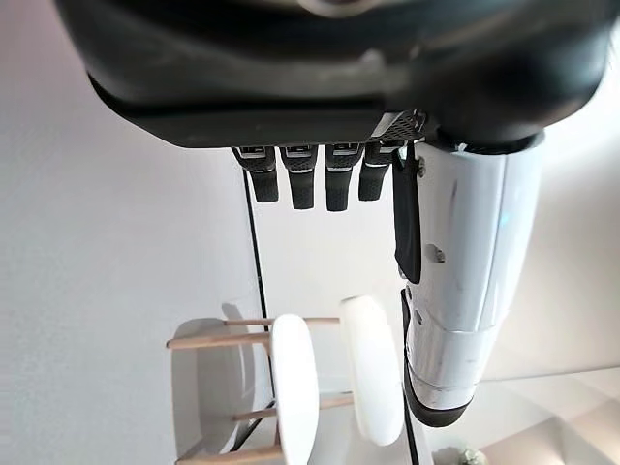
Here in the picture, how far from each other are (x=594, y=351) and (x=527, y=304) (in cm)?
27.8

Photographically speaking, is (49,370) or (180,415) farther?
(180,415)

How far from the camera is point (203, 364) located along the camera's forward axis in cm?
99.7

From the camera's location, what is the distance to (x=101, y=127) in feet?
2.466

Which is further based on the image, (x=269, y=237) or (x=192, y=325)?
(x=269, y=237)

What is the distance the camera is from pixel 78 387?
1.956 feet

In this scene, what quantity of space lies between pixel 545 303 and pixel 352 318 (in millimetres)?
848

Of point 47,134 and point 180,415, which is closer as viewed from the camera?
point 47,134

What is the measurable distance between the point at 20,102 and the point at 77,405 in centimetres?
58.0

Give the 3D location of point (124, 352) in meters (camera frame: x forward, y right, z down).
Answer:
(0.711, -0.443, 0.282)

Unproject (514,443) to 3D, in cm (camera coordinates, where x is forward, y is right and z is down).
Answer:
(118.2, 74.5, 81.6)

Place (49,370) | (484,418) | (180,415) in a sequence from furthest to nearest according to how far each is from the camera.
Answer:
(484,418) > (180,415) > (49,370)

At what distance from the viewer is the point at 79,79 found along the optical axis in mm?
719

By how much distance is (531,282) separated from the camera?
4.059ft

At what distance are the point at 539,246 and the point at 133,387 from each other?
143.5 cm

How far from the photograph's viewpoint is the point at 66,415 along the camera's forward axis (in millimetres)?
563

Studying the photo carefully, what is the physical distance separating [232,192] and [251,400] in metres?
0.887

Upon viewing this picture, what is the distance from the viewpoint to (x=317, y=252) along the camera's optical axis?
1451 mm

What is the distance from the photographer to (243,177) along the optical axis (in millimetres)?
1583

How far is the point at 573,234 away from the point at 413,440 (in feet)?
3.248

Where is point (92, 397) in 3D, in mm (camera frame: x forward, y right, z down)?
(619, -450, 336)

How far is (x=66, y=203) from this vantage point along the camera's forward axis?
0.633 m

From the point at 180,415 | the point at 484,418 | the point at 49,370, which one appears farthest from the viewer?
the point at 484,418
